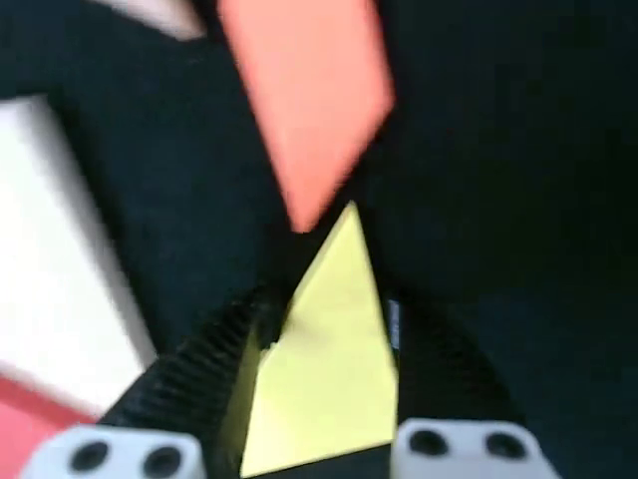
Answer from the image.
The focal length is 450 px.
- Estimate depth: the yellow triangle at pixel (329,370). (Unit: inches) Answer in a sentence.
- From the viewpoint of this photo, the yellow triangle at pixel (329,370) is 4.9 inches away.
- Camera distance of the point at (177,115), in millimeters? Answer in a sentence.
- The distance from the camera to the point at (177,115) is 99 millimeters.
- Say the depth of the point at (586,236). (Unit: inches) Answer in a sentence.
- The distance between the lens and the point at (586,236) is 4.2 inches.
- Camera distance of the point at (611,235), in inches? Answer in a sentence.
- Looking through the camera, the point at (611,235) is about 4.2 inches away.
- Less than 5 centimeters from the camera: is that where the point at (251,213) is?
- no
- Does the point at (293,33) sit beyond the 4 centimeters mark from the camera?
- yes
